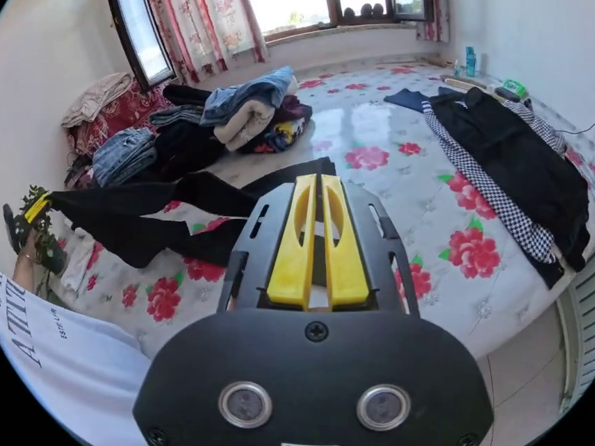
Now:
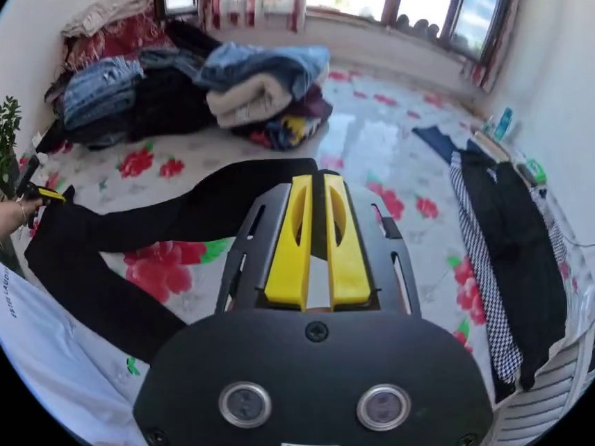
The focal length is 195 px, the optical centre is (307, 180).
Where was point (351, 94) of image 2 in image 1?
[326, 93]
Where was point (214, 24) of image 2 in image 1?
[193, 80]
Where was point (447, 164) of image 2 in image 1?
[421, 112]
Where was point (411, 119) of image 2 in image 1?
[382, 91]
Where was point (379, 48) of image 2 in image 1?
[337, 46]
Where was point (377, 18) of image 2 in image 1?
[326, 21]
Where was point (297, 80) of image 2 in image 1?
[273, 96]
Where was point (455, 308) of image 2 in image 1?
[459, 210]
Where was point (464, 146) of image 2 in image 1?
[435, 94]
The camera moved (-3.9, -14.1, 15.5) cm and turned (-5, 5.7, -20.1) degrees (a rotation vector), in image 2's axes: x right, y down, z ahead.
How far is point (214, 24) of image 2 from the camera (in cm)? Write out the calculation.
Same point in image 1: (193, 80)
Lens distortion: too large to triangulate
Depth by eye: about 135.1 cm
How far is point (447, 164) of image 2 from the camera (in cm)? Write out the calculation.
Same point in image 1: (421, 112)
Lens distortion: too large to triangulate
Depth by eye: about 76.3 cm
